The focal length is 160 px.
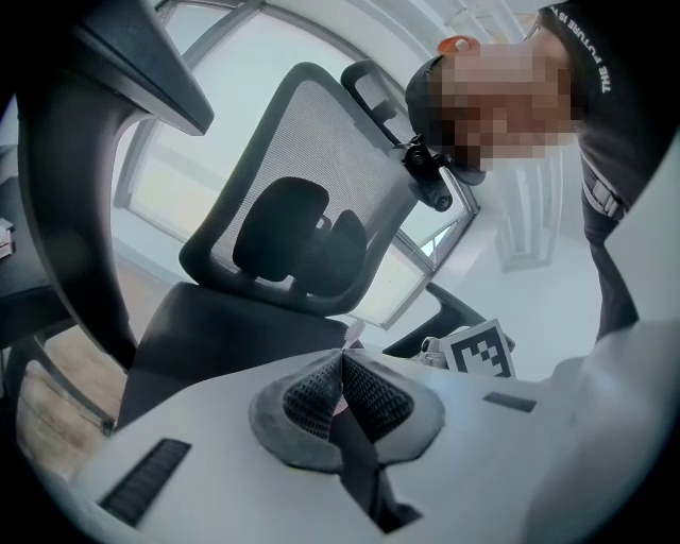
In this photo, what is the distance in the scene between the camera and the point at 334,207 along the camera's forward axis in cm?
36.5

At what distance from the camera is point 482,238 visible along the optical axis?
4.042 ft

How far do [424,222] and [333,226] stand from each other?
4.307 feet

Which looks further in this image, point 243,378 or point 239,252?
point 239,252

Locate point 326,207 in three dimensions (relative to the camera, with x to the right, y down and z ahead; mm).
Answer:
(-32, -148, 354)

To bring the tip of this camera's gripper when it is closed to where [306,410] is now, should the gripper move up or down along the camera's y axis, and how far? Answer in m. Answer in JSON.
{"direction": "down", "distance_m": 0.022}

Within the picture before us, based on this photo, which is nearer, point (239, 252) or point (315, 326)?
point (239, 252)

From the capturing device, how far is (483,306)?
1.183 meters

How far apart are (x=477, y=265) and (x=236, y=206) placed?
5.716ft

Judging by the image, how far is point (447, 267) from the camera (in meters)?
1.429

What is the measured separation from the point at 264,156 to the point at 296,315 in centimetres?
40.1

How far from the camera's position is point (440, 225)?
4.729ft

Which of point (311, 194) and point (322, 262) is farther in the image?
point (322, 262)

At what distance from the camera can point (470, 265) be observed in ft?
4.123

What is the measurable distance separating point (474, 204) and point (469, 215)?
129 mm

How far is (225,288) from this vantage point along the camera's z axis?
0.322 metres

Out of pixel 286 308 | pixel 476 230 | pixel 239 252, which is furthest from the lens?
pixel 476 230

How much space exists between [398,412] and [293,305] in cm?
42.0

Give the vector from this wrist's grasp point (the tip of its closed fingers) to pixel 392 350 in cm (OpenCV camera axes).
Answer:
(13.1, 15.8, 28.3)

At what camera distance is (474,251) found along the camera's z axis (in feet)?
4.140

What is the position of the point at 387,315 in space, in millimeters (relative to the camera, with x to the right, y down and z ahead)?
(512, 480, 1686)

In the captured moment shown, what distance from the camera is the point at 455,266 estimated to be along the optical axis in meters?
1.372

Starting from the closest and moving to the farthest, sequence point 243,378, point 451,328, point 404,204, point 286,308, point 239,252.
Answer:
point 243,378
point 239,252
point 451,328
point 286,308
point 404,204

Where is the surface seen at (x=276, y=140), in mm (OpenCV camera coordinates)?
(-130, -266, 259)

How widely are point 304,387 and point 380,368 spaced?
1.66 inches

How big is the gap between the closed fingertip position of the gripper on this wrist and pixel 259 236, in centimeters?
28.0

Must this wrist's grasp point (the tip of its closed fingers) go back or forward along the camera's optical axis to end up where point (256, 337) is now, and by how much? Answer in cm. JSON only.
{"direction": "forward", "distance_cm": 18.8}
